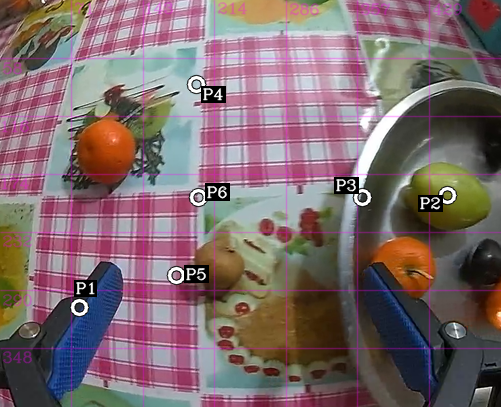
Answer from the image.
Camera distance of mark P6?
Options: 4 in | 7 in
7 in
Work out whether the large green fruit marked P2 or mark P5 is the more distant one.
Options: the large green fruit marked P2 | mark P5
mark P5
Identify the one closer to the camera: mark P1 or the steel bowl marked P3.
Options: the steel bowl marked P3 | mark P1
mark P1
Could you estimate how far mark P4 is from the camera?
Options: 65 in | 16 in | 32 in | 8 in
8 in
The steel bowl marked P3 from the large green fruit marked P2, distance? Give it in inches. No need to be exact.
2 in.
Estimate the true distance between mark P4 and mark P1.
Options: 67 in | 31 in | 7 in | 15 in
7 in
